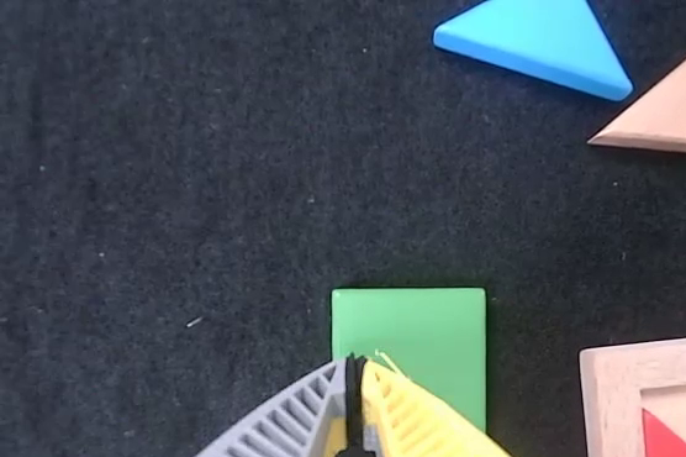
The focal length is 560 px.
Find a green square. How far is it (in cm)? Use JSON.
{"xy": [410, 340], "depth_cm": 12.8}
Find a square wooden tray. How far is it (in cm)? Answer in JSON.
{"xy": [611, 419], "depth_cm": 13.1}
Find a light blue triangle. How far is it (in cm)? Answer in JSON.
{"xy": [537, 43], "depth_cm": 12.7}
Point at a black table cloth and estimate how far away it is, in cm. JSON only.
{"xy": [161, 185], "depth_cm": 13.2}
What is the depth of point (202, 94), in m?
0.132
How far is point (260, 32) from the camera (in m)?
0.132
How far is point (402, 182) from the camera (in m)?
0.133
